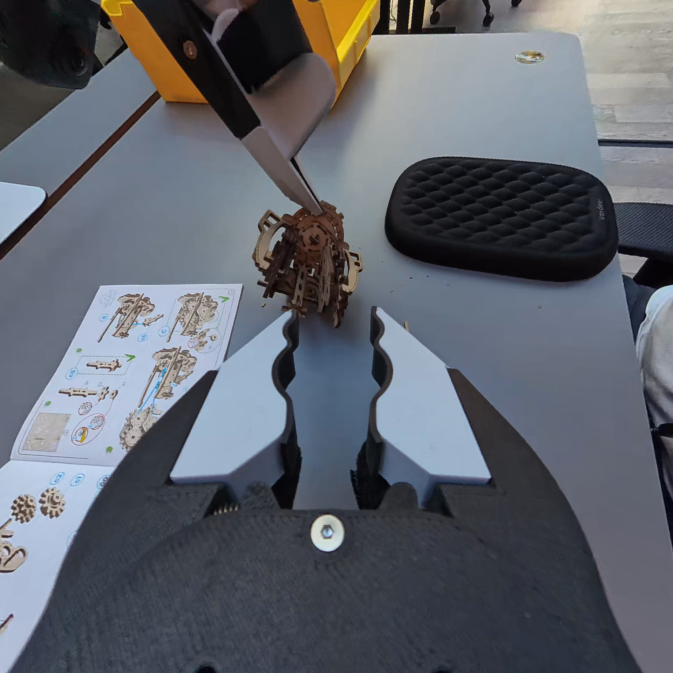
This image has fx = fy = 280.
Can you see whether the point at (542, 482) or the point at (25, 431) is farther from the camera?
The point at (25, 431) lies farther out.
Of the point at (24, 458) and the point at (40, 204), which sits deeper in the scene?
The point at (40, 204) lies farther out.
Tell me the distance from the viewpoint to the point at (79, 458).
Close to 0.198 metres.
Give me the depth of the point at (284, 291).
That's 0.202 metres.
